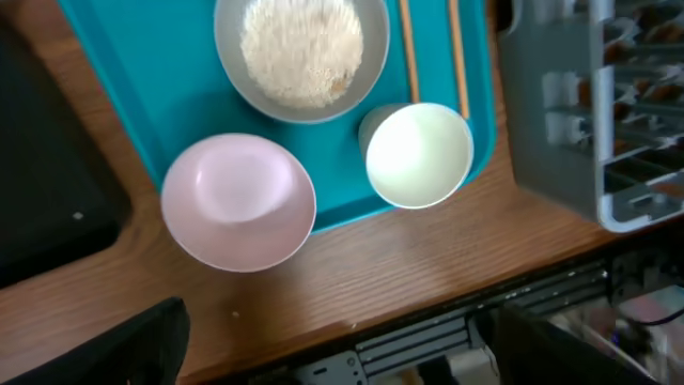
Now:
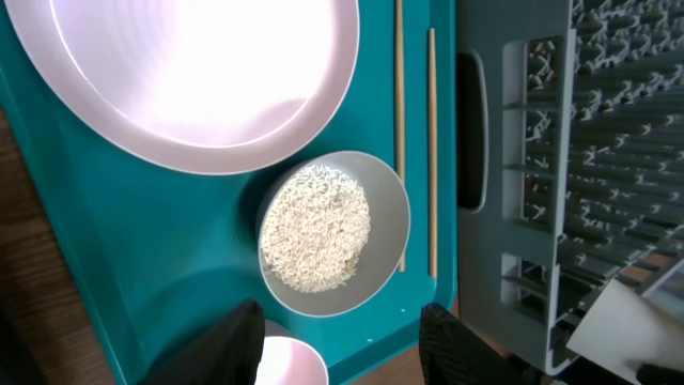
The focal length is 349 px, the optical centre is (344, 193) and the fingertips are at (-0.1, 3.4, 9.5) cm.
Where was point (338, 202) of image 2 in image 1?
[322, 17]
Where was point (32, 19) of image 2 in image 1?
out of view
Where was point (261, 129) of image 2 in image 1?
out of view
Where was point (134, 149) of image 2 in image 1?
out of view
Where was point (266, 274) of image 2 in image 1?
[247, 88]
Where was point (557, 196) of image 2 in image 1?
out of view
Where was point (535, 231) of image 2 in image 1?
[573, 24]
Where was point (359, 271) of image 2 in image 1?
[348, 90]
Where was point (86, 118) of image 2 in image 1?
out of view
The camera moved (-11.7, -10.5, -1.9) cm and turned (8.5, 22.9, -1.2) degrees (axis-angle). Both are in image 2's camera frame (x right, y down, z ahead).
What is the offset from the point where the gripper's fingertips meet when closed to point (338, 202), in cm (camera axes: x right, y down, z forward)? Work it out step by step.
In image 1: (322, 17)
Lens distortion: small
Without the rotation = (322, 17) rotated by (-8.5, -22.9, 1.2) degrees = (180, 61)
Parallax in x = 180 − 338 = -158 px
Pixels from centre = 180 − 344 = -164 px
Depth = (focal length × move right − pixels from centre × move ahead) / parallax = (349 × (-11.7) − (-164) × (-1.9)) / (-158) = (-4083.3 − 311.6) / (-158) = -4394.9 / (-158) = 27.8 cm
Right of the camera = (x − centre x) × depth / focal length = (338 − 344) × 27.8 / 349 = -0.5 cm
Down from the camera = (y − centre y) × depth / focal length = (202 − 193) × 27.8 / 349 = 0.7 cm
From the fingertips = (right, down, depth) − fingertips = (-0.5, 0.7, 27.8) − (-0.1, 3.4, 9.5) = (-0.4, -2.7, 18.3) cm
Between the fingers? no
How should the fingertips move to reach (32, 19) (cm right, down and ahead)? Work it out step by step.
In image 1: out of view, so can't triangulate
Depth ≈ 16.7 cm
Right of the camera ≈ -15.1 cm
Down from the camera ≈ -8.4 cm
From the fingertips = (right, down, depth) − fingertips = (-15.1, -8.4, 16.7) − (-0.1, 3.4, 9.5) = (-15.0, -11.8, 7.2) cm
Between the fingers? no
